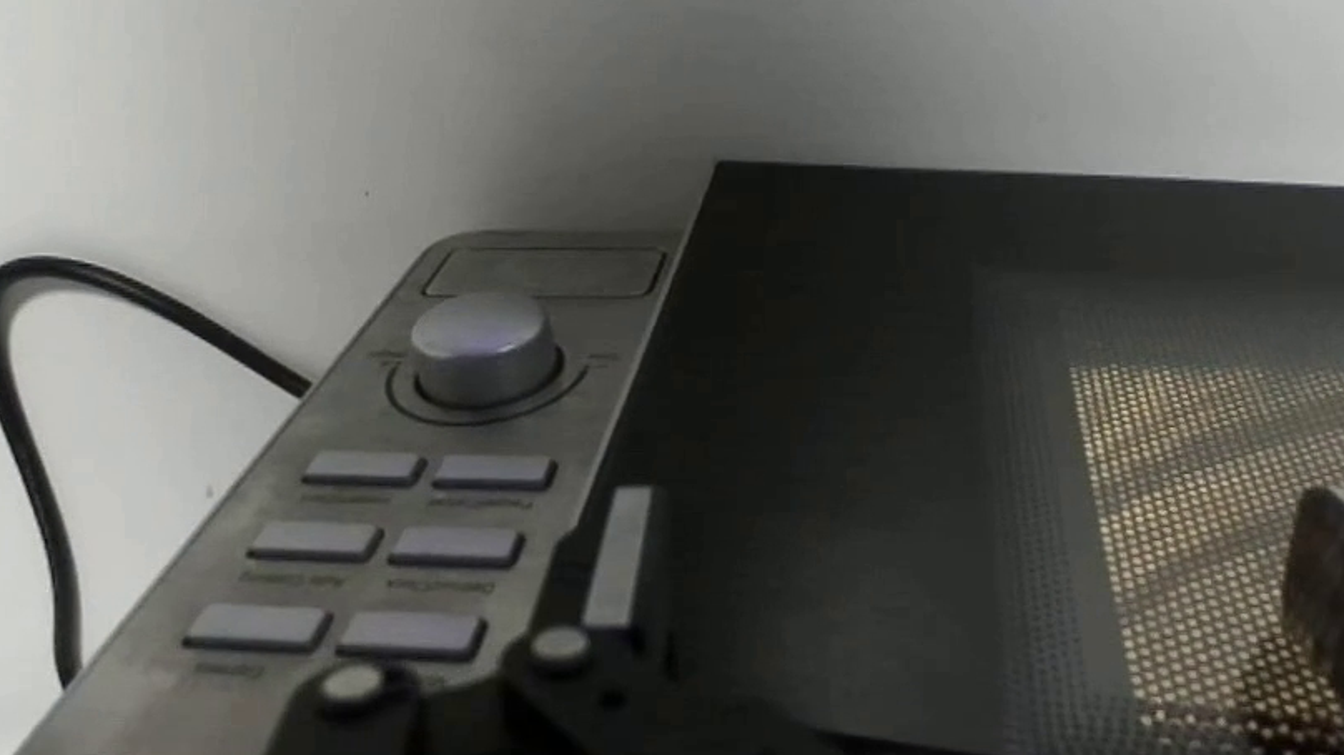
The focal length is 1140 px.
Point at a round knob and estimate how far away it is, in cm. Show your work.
Pixel: (478, 336)
Edge pixels: (416, 362), (550, 336)
Size in the image = √((550 - 416)² + (362 - 336)²) = 136 px
Actual size ≈ 2.9 cm
Distance = focal length · actual size / size in the image = 1140 · 2.9 / 136 = 24.3 cm
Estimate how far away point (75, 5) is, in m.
0.314
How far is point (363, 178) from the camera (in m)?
0.331
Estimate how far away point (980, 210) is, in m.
0.279
